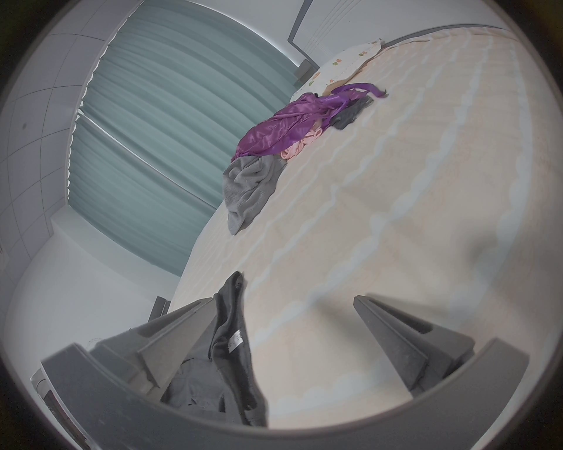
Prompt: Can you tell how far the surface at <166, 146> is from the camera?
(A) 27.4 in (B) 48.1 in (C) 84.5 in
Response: B

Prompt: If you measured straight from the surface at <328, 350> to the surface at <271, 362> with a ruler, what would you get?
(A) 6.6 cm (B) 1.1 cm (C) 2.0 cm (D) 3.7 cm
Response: A

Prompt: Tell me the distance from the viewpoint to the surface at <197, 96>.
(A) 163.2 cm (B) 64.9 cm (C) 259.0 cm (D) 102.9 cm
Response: D

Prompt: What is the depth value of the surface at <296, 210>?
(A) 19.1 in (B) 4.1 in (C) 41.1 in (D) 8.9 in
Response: D

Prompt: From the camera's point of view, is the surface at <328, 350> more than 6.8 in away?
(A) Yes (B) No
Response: B

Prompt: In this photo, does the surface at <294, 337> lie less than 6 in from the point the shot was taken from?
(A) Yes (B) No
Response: A

